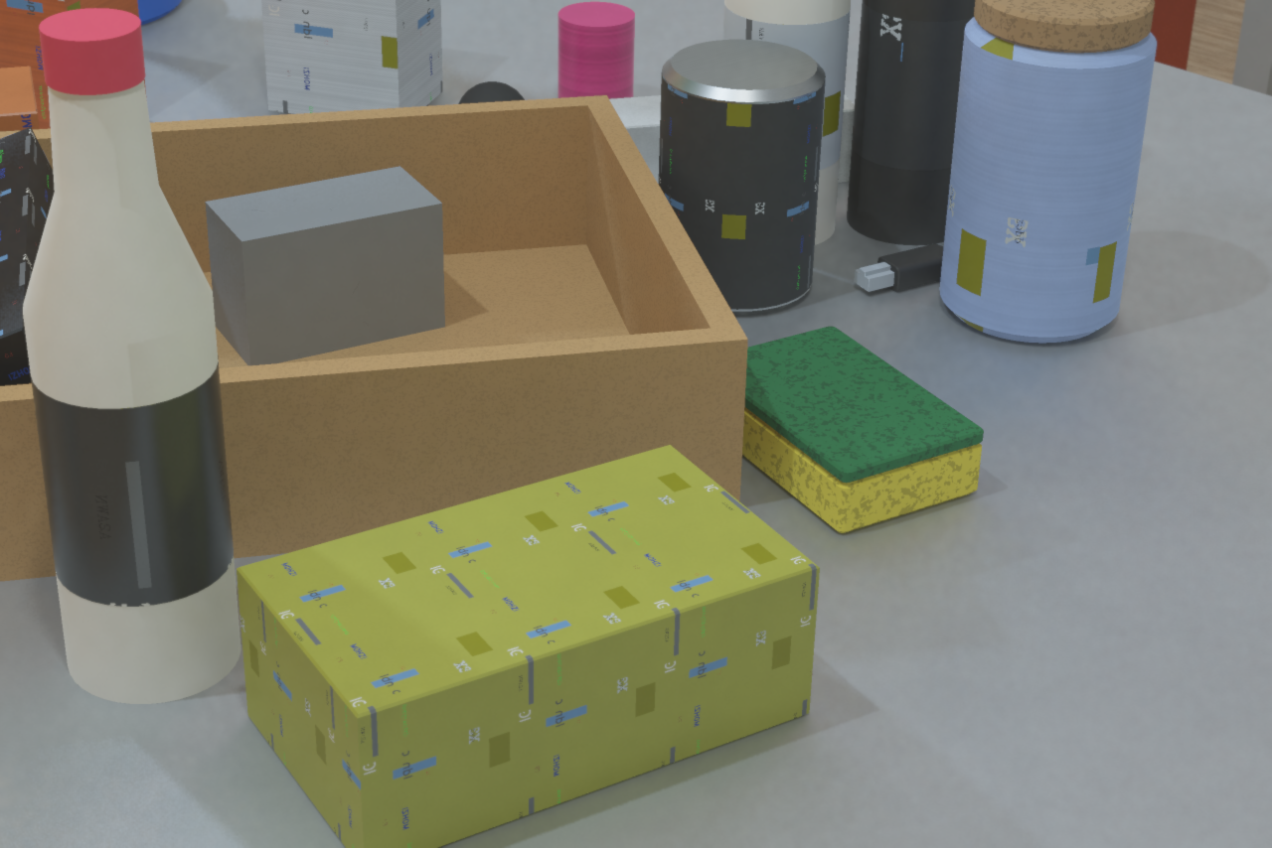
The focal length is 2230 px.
<question>How far away from the viewer does the cylinder at x=595, y=51 sit? Use a full sentence.</question>
<answer>In this image, the depth of the cylinder at x=595, y=51 is roughly 1205 mm.</answer>
<question>Work out how far the can at x=745, y=165 is from the camera's viewpoint. Use a full sentence.</question>
<answer>The photo places the can at x=745, y=165 at a depth of 987 mm.</answer>
<question>What is the distance between the camera and the plug at x=902, y=269? Use a full sentence.</question>
<answer>From where the picture was taken, the plug at x=902, y=269 is about 1047 mm away.</answer>
<question>What's the length of the vector from the plug at x=902, y=269 to the can at x=745, y=165? Use a full sentence.</question>
<answer>The 3D distance between the plug at x=902, y=269 and the can at x=745, y=165 comes to 106 mm.</answer>
<question>Say the depth of the box at x=524, y=648. Use a full sentence.</question>
<answer>The distance from the camera to the box at x=524, y=648 is 687 mm.</answer>
<question>Say which is more distant from the camera: the spot at x=529, y=575 or the spot at x=310, y=146. Use a full sentence.</question>
<answer>Seen from the camera, of the spot at x=529, y=575 and the spot at x=310, y=146 the further one is the spot at x=310, y=146.</answer>
<question>What's the spatial distance between the cylinder at x=595, y=51 and the box at x=524, y=648? Use a full sentence.</question>
<answer>The distance of the cylinder at x=595, y=51 from the box at x=524, y=648 is about 585 mm.</answer>
